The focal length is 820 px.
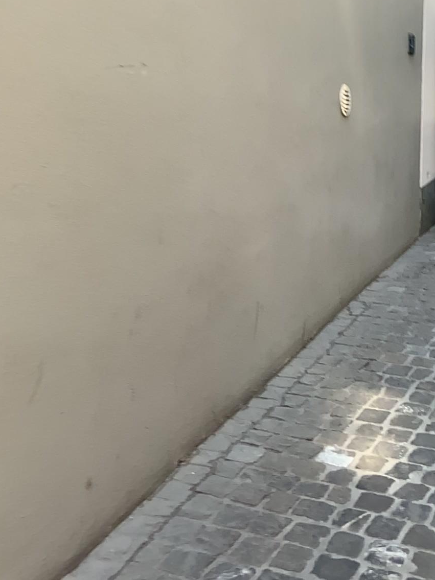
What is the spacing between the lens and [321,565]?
2019 mm

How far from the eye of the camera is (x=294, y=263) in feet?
11.1

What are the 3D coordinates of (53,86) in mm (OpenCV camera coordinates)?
(-377, -465, 1866)

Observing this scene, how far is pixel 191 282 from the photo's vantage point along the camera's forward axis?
8.45ft

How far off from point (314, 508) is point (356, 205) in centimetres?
211

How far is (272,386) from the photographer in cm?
312

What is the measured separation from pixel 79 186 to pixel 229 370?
110 centimetres

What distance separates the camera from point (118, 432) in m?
2.26

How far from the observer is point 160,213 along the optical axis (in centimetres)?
237

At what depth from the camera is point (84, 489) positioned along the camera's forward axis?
6.97 ft

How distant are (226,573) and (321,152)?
2052 mm

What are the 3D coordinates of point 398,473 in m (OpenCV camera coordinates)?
(0.53, 0.53, 2.41)

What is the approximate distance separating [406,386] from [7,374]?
65.3 inches

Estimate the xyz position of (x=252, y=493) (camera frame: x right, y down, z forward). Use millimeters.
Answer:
(102, 571, 2372)

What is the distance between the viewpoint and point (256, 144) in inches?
116

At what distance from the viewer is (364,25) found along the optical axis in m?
4.10
